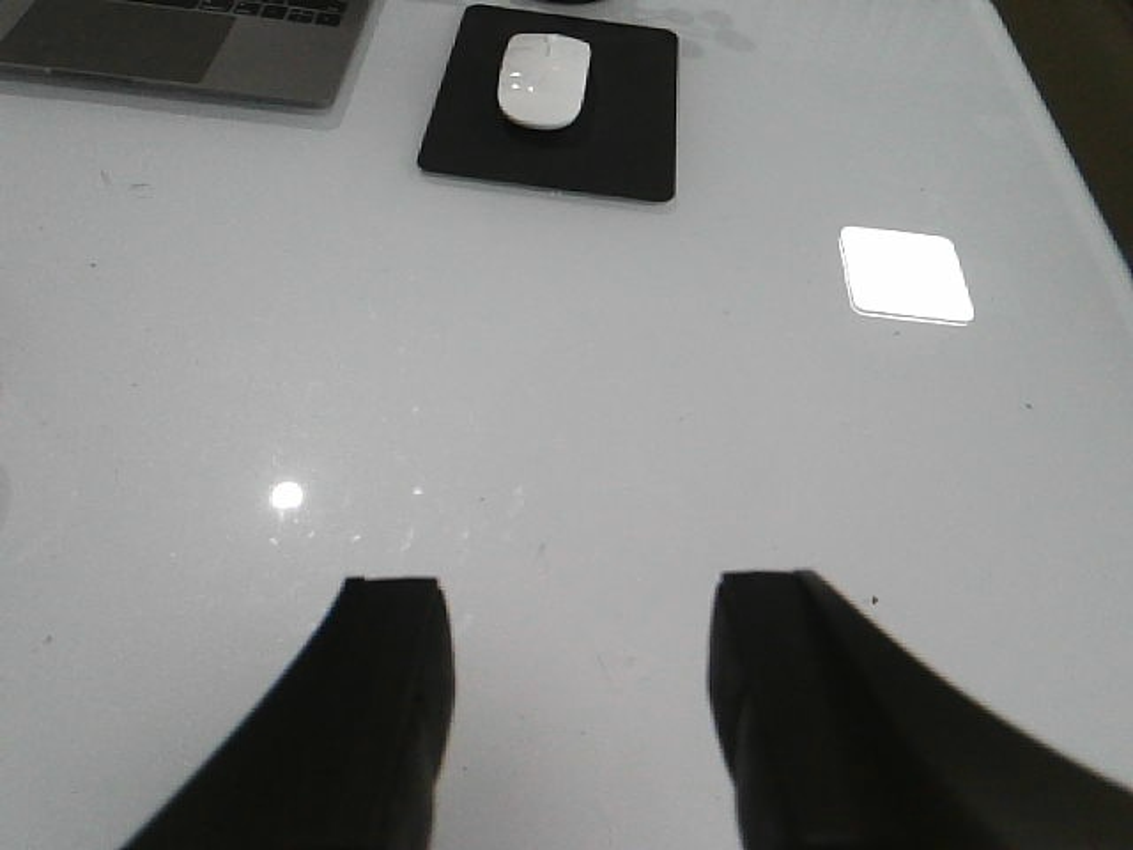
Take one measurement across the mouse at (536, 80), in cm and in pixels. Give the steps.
Real size ≈ 5.6 cm
Opposite edges: (500, 75), (585, 87)
Apparent size = √((585 − 500)² + (87 − 75)²) = 86 px
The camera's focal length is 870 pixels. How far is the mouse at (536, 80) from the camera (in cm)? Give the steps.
Distance from the camera = focal length × real size ÷ apparent size = 870 × 5.6 ÷ 86 = 56.7 cm
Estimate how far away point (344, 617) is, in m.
0.103
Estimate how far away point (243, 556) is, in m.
0.375
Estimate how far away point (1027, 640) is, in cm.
38.5
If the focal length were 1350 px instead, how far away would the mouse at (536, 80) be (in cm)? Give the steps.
Distance from the camera = focal length × real size ÷ apparent size = 1350 × 5.6 ÷ 86 = 87.9 cm
